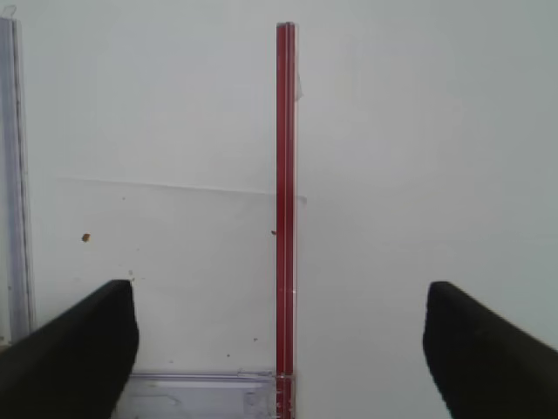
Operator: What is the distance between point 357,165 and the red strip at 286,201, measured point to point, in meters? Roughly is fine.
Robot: around 0.05 m
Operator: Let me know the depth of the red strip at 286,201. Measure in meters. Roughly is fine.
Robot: around 0.26 m
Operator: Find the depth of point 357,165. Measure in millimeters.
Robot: around 255 mm
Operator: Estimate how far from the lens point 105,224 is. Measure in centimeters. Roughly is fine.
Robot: around 26 cm
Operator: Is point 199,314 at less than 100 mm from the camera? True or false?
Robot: false
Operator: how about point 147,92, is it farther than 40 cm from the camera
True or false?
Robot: false
